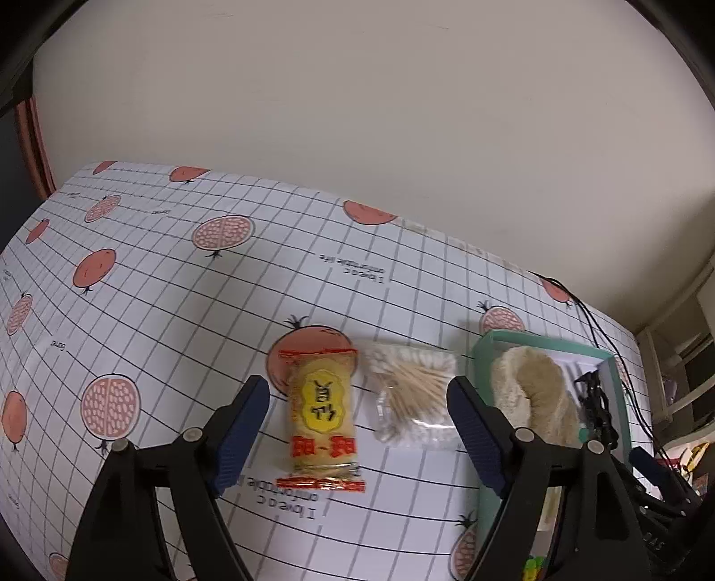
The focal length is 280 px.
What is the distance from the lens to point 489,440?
70 millimetres

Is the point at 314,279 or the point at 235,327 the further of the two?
the point at 314,279

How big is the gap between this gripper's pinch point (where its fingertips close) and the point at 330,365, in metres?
0.05

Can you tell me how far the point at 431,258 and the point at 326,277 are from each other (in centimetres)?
12.5

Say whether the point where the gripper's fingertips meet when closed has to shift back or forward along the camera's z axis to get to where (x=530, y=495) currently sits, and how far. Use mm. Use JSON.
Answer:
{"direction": "back", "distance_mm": 85}

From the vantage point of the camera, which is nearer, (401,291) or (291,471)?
(291,471)

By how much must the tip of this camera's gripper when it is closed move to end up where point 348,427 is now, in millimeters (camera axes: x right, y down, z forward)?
(-4, 41, 30)

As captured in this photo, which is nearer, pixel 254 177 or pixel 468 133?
pixel 468 133

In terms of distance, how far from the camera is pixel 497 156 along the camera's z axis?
0.874 feet

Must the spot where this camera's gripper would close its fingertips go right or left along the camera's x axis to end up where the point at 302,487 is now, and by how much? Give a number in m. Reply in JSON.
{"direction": "left", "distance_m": 0.033}

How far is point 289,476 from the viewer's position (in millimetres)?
142

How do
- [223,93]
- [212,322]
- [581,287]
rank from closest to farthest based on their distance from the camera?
[212,322]
[223,93]
[581,287]

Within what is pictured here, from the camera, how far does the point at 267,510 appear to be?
13.9 centimetres

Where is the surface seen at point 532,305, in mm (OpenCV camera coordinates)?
(222, -2, 294)

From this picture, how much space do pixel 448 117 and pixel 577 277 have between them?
33.3 centimetres

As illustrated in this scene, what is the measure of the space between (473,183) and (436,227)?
82 mm

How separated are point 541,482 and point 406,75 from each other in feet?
1.15

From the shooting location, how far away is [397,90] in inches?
9.35

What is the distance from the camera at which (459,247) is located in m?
0.32

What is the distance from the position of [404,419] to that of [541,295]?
0.27 m

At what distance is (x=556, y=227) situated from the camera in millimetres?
307

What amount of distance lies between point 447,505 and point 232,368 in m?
0.20

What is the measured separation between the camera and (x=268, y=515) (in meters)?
0.14

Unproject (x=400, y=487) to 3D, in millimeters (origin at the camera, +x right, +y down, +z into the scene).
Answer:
(32, 128, 163)

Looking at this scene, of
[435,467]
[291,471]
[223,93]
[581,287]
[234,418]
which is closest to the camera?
[234,418]

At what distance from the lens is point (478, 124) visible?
243mm

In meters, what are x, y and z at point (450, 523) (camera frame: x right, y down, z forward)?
(0.070, 0.161, 0.148)
